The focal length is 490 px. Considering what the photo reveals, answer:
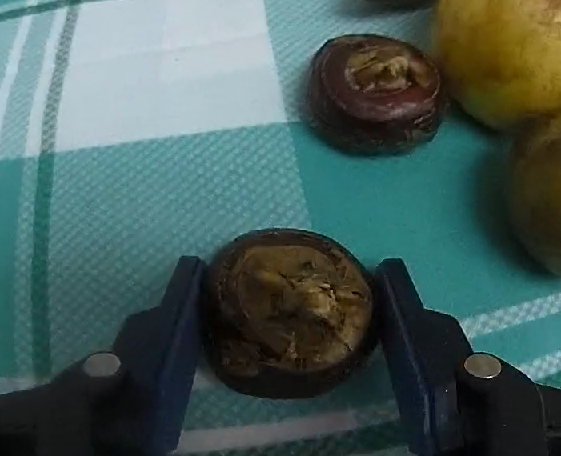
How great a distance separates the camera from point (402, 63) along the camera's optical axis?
136 mm

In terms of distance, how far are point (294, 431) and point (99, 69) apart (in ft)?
0.45

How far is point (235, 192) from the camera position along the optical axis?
144 millimetres

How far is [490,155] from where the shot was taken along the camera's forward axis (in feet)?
0.49

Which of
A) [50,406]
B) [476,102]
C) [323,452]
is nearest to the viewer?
[50,406]

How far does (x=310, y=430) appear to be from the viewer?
0.381 ft

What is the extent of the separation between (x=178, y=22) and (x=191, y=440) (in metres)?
0.14

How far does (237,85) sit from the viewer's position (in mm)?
160

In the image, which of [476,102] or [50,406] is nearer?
[50,406]

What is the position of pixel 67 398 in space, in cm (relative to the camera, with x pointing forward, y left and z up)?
(7.3, 3.4, -2.9)

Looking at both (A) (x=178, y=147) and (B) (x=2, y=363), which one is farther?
(A) (x=178, y=147)

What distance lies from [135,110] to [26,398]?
106mm

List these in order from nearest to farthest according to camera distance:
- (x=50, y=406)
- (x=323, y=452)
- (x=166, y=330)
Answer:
(x=50, y=406) < (x=166, y=330) < (x=323, y=452)

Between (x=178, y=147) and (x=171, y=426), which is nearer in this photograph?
(x=171, y=426)

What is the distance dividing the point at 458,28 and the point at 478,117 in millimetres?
30

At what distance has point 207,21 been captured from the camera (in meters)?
0.17

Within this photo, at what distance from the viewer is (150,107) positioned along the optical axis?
6.18 inches

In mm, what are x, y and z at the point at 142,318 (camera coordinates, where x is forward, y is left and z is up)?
(97, 28, -19)

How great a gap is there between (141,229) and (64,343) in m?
0.04

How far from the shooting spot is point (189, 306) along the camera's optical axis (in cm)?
10.3

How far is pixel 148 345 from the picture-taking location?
0.293 ft

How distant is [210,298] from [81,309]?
43 mm

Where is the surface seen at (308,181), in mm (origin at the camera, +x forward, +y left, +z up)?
(145, -8, 14)
